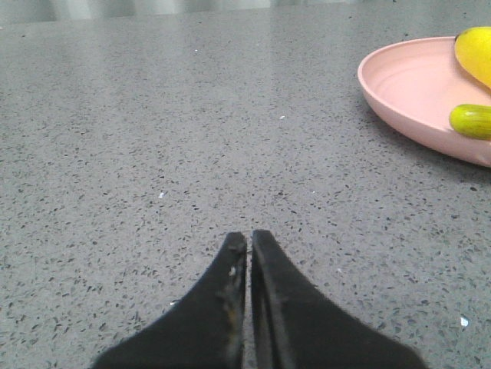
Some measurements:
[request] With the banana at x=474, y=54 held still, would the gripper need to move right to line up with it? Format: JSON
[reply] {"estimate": true}
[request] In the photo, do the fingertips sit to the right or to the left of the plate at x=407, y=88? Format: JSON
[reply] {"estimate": "left"}
